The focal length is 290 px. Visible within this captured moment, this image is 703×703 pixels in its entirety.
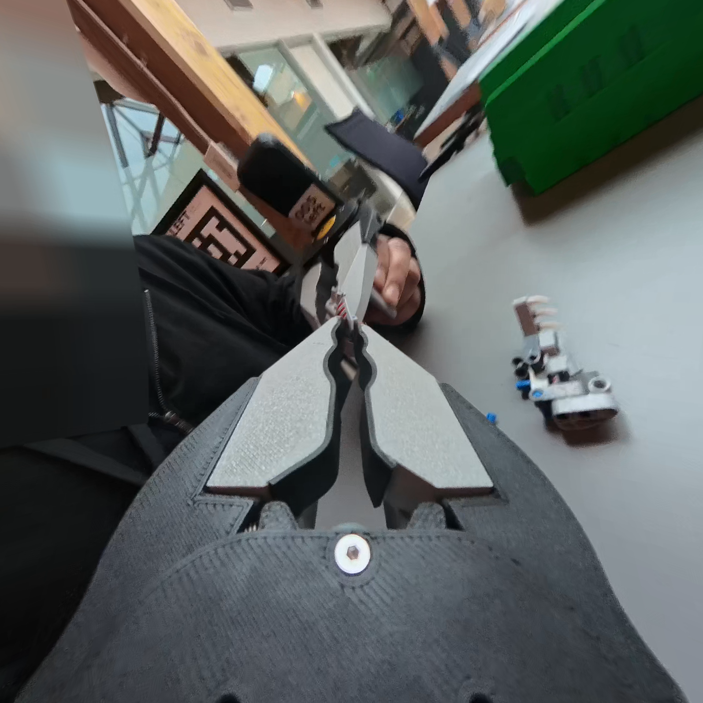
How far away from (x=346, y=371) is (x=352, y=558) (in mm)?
278

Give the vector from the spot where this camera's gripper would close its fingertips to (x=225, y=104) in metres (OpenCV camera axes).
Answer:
(-0.344, -0.661, 0.653)

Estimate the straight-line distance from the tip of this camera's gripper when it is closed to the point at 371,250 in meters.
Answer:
0.071

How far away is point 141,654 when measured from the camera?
39 mm

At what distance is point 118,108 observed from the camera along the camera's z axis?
9.875 ft

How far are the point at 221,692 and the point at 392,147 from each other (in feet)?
5.091

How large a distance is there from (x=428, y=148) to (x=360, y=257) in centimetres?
400.9

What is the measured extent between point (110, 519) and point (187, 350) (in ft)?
0.580

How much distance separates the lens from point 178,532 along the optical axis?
56 mm

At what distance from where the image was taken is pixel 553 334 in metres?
0.164

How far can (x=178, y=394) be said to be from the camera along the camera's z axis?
1.076ft

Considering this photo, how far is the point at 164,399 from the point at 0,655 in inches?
7.88

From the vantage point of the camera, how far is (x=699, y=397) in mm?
116

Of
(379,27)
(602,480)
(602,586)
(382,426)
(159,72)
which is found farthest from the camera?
(379,27)

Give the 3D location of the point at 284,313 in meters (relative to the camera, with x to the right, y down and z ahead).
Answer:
(-0.109, -0.061, 0.477)

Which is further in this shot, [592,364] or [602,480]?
[592,364]

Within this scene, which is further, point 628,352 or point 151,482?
point 628,352

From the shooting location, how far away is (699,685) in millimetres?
79

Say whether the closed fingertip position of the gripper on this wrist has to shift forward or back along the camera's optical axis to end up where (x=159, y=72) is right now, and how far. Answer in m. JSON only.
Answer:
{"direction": "forward", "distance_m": 0.632}

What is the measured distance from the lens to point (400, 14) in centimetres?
497.5

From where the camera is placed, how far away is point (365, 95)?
15.806 ft

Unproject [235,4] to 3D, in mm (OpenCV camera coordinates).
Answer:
(-1231, -3674, 3123)

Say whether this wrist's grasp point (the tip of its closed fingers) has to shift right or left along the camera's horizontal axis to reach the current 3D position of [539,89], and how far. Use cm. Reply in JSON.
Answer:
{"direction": "right", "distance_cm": 15.3}

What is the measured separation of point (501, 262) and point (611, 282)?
0.103 metres

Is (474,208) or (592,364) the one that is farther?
(474,208)

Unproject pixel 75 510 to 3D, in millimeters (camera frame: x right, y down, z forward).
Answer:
(-224, 130, 240)

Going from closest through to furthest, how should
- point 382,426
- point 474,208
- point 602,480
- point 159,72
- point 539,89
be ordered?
point 382,426
point 602,480
point 539,89
point 474,208
point 159,72
